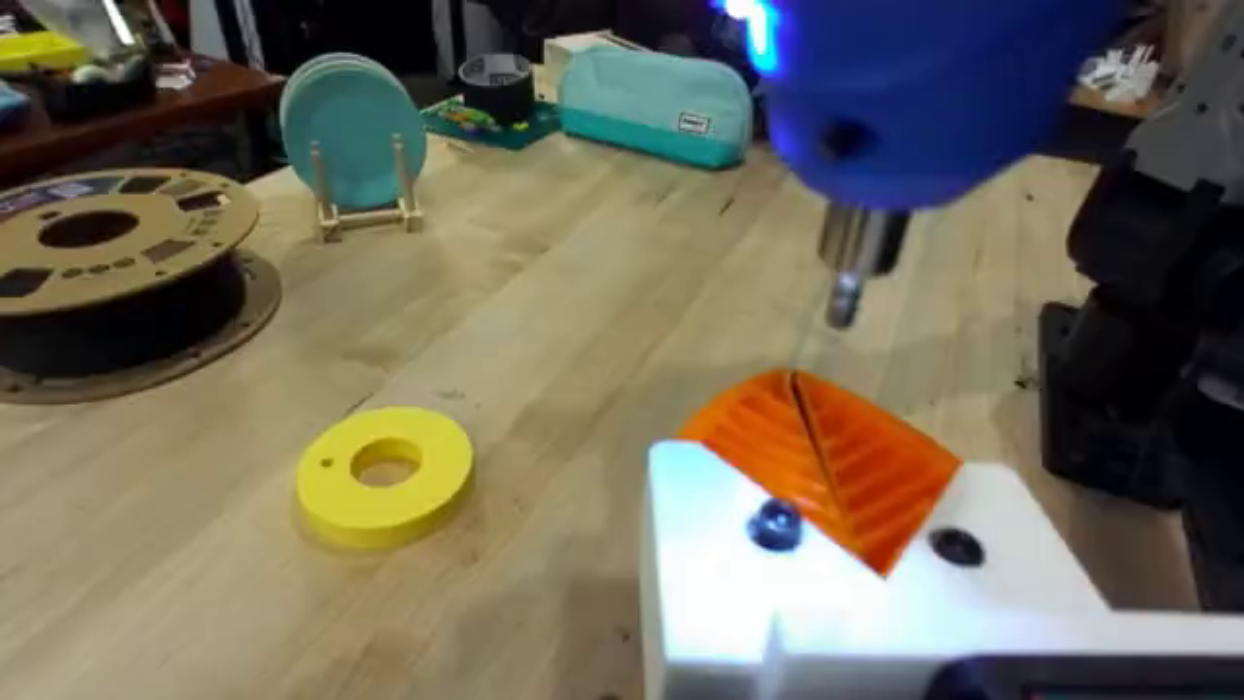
(1) I'm wondering whether the teal pouch is less wide than 200 millimetres.
Solution: yes
(2) In the real world, how long is the teal pouch? (in millimetres) Number only.
Solution: 221
(3) How far off is the teal pouch from whoever took this picture? (in millimetres) Number only.
Solution: 763
